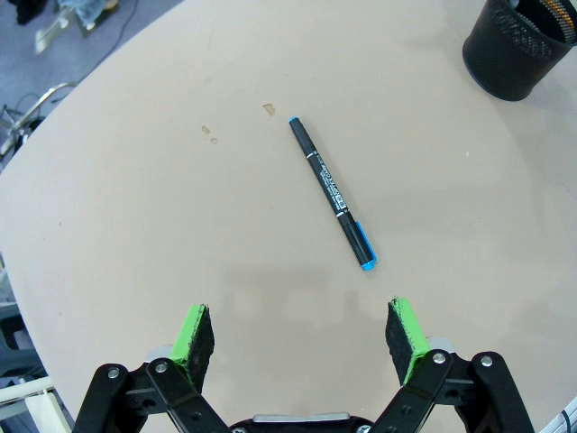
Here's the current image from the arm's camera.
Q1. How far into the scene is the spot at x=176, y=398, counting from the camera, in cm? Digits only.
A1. 8.1

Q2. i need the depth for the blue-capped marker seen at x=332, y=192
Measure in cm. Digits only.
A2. 24.1

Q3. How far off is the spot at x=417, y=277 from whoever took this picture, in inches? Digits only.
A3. 9.2

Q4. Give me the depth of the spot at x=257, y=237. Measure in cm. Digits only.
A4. 25.5

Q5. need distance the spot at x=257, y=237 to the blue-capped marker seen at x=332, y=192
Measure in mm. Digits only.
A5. 68

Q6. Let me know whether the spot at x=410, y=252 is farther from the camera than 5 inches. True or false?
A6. true

